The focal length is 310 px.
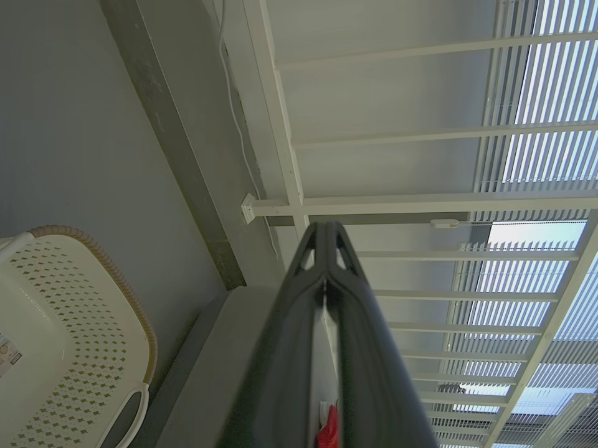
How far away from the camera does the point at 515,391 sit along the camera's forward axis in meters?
1.363

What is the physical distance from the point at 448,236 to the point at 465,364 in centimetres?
71.9

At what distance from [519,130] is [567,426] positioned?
1990 millimetres

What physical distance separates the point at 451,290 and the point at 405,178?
0.473 meters

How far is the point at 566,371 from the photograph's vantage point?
4.502ft

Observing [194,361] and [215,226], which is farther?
[215,226]

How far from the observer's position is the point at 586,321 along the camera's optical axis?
3.839 feet

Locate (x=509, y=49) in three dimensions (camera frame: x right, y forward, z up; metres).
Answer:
(0.510, 0.685, 0.425)

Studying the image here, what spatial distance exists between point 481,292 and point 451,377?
1.970ft

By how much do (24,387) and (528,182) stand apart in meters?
1.176

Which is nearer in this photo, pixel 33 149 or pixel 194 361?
pixel 33 149

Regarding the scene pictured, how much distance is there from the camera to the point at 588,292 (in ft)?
3.551

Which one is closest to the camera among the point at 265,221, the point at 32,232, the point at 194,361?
the point at 32,232

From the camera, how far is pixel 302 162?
1069mm

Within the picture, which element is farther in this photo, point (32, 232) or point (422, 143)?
point (422, 143)

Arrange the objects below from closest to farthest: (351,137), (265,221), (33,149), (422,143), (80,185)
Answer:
(33,149)
(80,185)
(351,137)
(422,143)
(265,221)

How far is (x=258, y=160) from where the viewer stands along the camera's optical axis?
3.449 feet

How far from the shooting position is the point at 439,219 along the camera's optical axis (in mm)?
936

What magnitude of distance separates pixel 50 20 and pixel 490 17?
921 mm

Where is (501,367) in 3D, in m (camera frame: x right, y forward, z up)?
(0.923, 1.341, -0.658)

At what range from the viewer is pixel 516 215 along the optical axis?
894 mm

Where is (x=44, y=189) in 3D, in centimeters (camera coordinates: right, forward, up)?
(-37.5, 45.2, 5.1)

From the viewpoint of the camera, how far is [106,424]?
1.330ft
